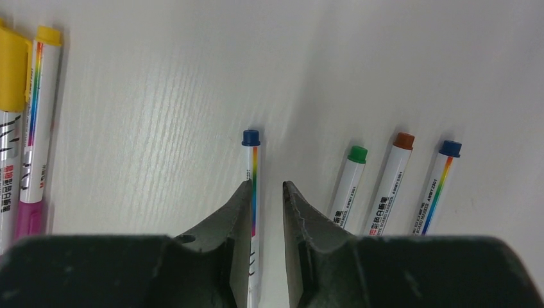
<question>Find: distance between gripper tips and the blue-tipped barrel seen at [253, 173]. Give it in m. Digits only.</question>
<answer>0.015</answer>
